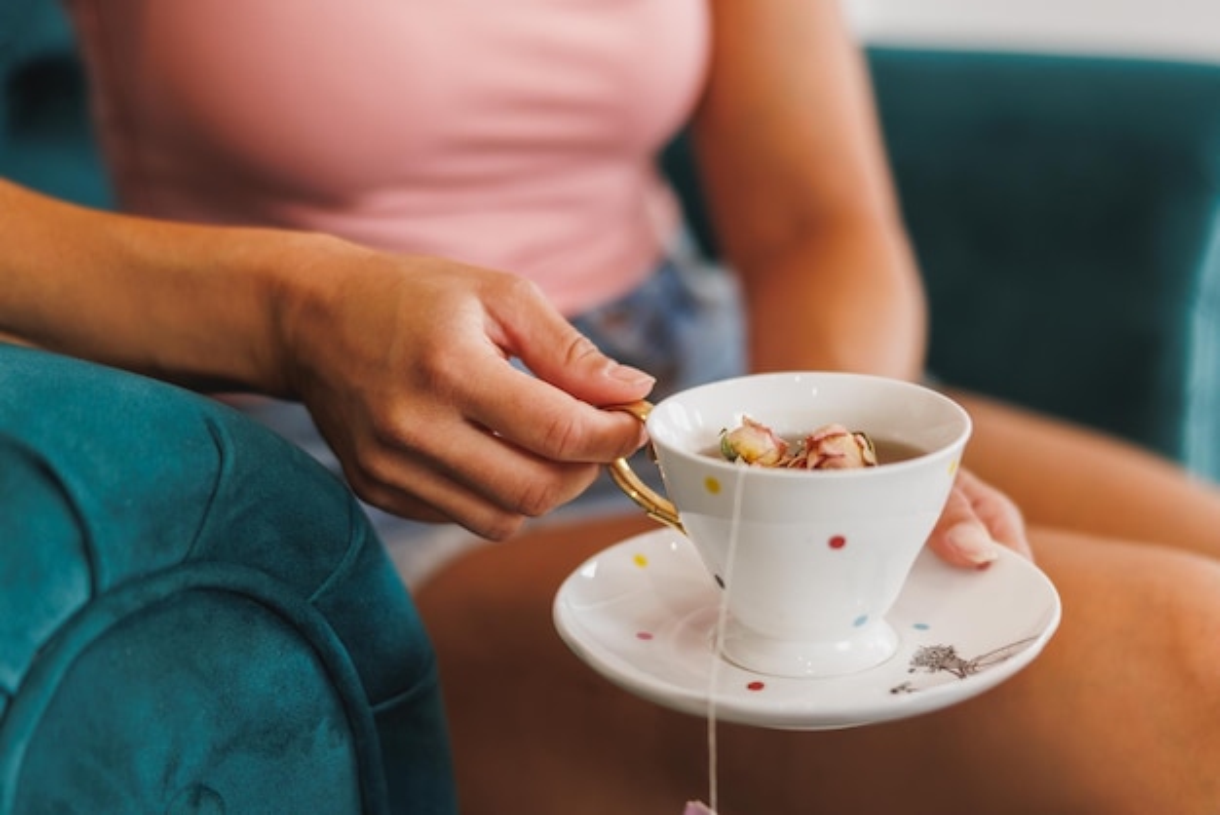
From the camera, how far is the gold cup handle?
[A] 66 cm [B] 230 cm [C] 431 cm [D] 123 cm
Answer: [A] 66 cm
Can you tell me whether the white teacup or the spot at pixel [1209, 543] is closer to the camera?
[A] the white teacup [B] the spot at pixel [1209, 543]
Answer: [A] the white teacup
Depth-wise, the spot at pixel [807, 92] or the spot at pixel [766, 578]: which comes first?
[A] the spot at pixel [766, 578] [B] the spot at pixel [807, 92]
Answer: [A] the spot at pixel [766, 578]
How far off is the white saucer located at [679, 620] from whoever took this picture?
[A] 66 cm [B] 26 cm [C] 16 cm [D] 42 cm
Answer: [A] 66 cm
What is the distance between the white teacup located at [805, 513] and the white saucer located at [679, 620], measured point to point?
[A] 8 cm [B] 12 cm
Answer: [A] 8 cm
